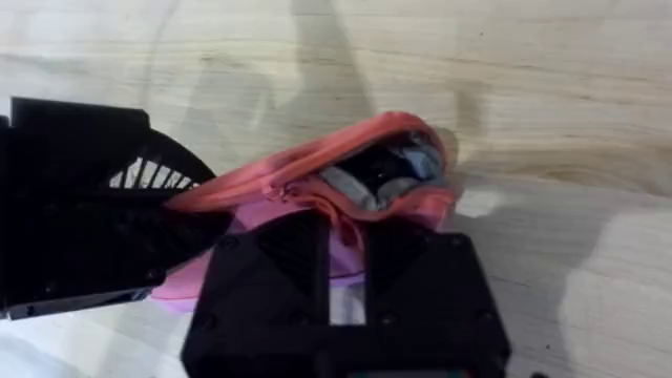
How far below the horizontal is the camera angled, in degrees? 68 degrees.
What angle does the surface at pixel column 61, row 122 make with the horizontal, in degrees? 63 degrees.
